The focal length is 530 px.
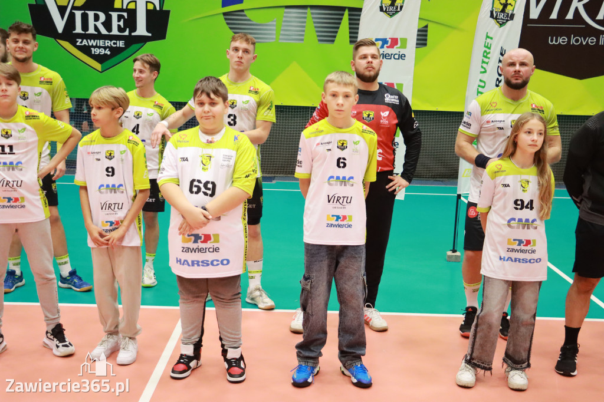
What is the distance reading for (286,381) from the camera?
11.3 ft

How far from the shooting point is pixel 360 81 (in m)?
4.07

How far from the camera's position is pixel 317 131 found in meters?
3.39

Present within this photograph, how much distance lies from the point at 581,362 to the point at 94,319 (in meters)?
3.71

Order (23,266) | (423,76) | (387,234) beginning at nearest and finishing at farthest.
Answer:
1. (387,234)
2. (23,266)
3. (423,76)

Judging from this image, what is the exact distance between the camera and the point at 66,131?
3820 mm

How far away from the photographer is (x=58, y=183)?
9508mm

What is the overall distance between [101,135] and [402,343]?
2.65 meters

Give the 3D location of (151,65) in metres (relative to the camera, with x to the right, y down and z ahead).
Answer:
(-1.43, -1.29, 5.05)

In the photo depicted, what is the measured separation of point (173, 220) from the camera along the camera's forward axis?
320 centimetres

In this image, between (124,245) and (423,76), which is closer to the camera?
(124,245)

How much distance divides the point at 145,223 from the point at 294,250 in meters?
1.86

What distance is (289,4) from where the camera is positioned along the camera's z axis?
381 inches

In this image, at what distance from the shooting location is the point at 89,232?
3.50 m

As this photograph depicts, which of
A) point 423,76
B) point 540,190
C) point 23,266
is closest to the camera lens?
point 540,190

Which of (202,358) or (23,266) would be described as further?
(23,266)

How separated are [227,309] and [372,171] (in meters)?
1.30

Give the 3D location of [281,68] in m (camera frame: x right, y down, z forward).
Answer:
(-0.38, -2.43, 9.75)

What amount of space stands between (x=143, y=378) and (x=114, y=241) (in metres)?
0.90

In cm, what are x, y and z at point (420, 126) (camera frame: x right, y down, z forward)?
(227, -143, 1017)

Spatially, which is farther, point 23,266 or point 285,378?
point 23,266

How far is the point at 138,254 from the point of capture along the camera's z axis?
3.63 meters

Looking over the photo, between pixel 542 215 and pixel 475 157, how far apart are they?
2.70 ft
